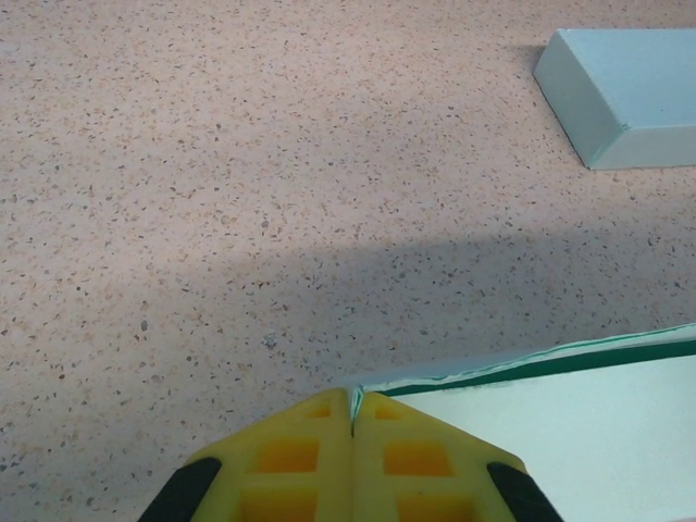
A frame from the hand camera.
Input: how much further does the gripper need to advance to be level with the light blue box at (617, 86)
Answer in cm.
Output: Roughly 24.7 cm ahead of the tips.
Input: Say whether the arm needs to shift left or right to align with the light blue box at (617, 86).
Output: I'd say right.
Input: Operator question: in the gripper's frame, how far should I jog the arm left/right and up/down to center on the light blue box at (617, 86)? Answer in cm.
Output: The gripper should go 18.0 cm right and 4.8 cm up.
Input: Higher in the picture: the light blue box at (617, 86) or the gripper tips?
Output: The light blue box at (617, 86) is higher in the picture.
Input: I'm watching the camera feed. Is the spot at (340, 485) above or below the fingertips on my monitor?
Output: In the shot, the spot at (340, 485) is below the fingertips.
